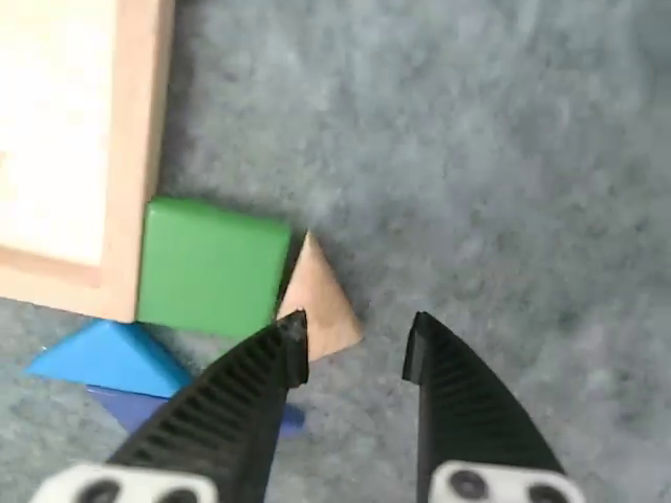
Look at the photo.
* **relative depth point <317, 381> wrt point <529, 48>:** 4.0 centimetres
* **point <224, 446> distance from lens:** 8.3 centimetres
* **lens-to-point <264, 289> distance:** 12.4 centimetres
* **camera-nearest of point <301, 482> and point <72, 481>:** point <72, 481>
